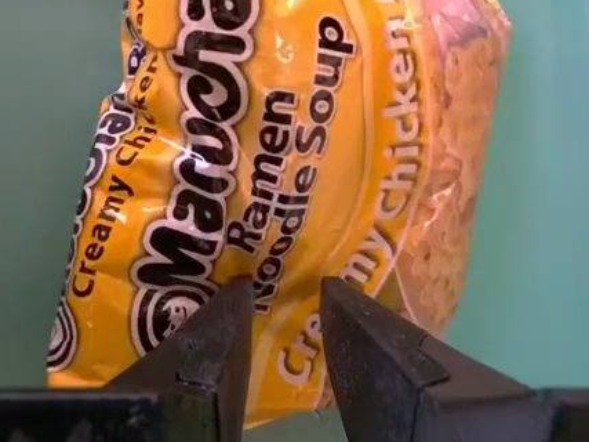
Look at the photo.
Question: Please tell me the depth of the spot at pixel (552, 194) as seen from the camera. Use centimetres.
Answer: The spot at pixel (552, 194) sits about 21 centimetres away.

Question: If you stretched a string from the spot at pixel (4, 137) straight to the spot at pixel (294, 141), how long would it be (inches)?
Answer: Somewhere around 3 inches.

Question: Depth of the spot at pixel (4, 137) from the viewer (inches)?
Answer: Estimated at 4 inches.

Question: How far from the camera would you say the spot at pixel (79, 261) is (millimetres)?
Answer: Its depth is about 85 millimetres.

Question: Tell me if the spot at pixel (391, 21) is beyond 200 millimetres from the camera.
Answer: Nope

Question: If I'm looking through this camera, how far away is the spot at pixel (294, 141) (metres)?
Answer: Close to 0.09 metres.

